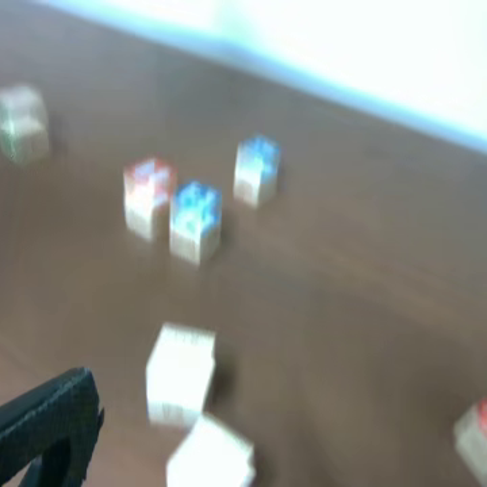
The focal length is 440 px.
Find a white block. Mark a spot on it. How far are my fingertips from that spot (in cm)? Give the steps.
Where the fingertips would meet: at (303, 402), depth ~ 9.5 cm
White block: at (180, 365), depth ~ 23.4 cm
Forward = object depth - fingertip depth = 23.4 - 9.5 = 13.9 cm
Right of the fingertips ~ -6.6 cm
Down from the fingertips ~ 3.2 cm
Straight-line distance = sqrt(forward**2 + right**2 + down**2) = sqrt(13.9**2 + (-6.6)**2 + 3.2**2) = 15.7 cm
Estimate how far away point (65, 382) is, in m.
0.085
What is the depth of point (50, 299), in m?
0.287
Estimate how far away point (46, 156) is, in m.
0.399
